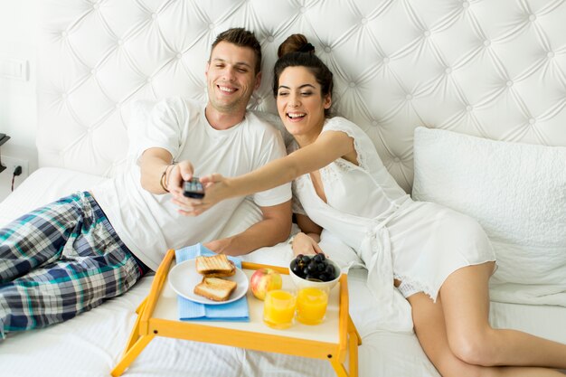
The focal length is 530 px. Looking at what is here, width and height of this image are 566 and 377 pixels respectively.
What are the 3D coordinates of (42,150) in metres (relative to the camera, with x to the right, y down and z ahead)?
(-1.07, -0.17, 2.38)

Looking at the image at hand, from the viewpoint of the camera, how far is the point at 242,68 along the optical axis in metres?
2.02

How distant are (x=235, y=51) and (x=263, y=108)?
0.31 meters

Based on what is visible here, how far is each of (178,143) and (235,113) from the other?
0.81 ft

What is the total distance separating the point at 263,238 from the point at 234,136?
0.40 meters

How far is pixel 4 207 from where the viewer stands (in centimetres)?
206

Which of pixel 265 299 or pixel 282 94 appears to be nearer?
pixel 265 299

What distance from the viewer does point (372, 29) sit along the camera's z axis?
6.63ft

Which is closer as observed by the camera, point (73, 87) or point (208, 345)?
point (208, 345)

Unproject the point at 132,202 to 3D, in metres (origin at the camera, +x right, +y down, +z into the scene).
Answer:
(-0.55, 0.05, 1.94)

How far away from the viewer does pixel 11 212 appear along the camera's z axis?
2031 mm

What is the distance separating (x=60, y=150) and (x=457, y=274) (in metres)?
1.73

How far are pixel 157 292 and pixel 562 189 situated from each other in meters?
1.46

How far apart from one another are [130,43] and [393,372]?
1576mm

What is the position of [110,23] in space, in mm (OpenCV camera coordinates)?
(-689, -659, 2139)

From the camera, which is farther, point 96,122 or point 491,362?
point 96,122

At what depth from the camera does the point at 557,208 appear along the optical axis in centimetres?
194

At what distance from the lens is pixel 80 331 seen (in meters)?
1.57

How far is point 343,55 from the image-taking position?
6.79ft

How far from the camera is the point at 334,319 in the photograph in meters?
1.41

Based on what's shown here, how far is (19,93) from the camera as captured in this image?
2.44 metres
